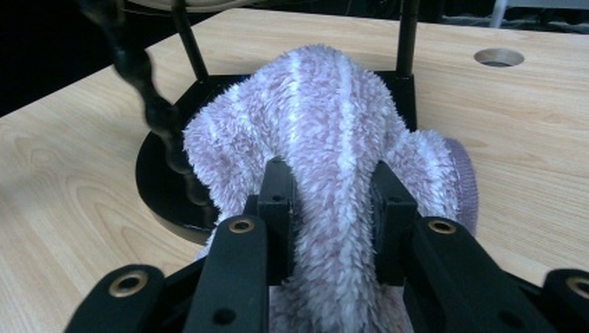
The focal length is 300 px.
(1) Can you tell how far the counter at (528, 139) is from the camera (centimeters)?
Solution: approximately 24.8 cm
(2) From the camera's point of view, which is nearer: pixel (420, 111) or pixel (75, 254)?
Solution: pixel (75, 254)
(3) How far away from the viewer does pixel (584, 122) sit (centimeters)?
Solution: approximately 25.2 cm
(4) depth of pixel (282, 275)
In centimeters, please.
Solution: approximately 7.9 cm
(5) What depth would a depth sensor at the camera report for pixel (527, 133) (centimeters)?
Solution: approximately 25.2 cm
(6) Find how much deeper pixel (231, 67) is than pixel (310, 301) in this image. In centimeters, please.
Solution: approximately 36.6 cm
(7) In the actual world, the counter at (528, 139) is how far from pixel (310, 301) (centimeters)?
Solution: approximately 26.2 cm
